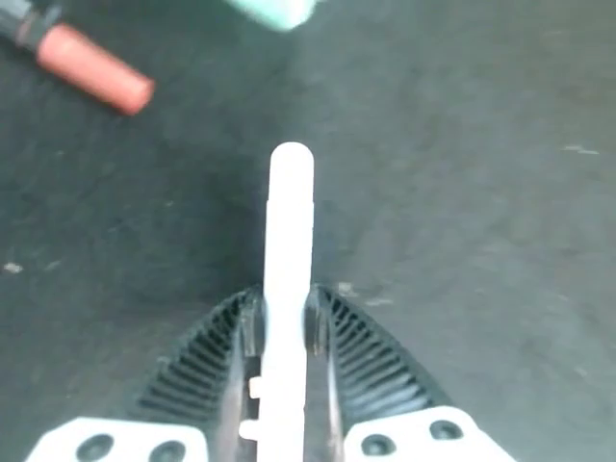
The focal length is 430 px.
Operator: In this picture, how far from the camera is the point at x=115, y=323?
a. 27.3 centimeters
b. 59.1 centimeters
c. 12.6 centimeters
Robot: c. 12.6 centimeters
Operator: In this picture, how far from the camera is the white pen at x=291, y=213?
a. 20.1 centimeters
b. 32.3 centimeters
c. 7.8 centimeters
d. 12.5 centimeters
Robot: d. 12.5 centimeters
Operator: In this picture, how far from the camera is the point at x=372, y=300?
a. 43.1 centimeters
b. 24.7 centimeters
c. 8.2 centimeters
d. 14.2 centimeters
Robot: d. 14.2 centimeters
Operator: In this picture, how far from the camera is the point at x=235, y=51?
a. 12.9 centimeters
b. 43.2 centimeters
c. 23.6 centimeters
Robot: a. 12.9 centimeters
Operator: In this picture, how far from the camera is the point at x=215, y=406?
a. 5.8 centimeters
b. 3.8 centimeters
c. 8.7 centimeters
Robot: c. 8.7 centimeters
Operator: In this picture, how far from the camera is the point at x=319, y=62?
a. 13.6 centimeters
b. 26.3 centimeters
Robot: a. 13.6 centimeters
